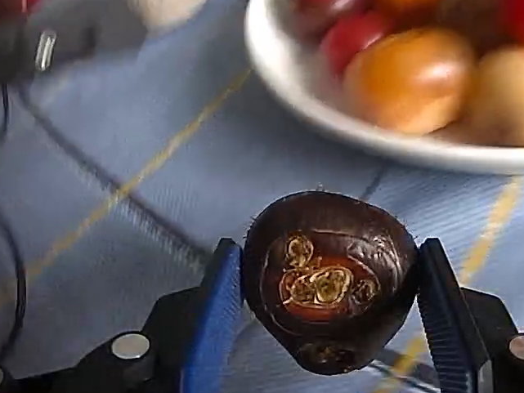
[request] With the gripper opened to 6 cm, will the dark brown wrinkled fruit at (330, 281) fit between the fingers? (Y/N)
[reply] Y
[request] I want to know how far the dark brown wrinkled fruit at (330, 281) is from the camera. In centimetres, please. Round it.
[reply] Close to 11 cm.
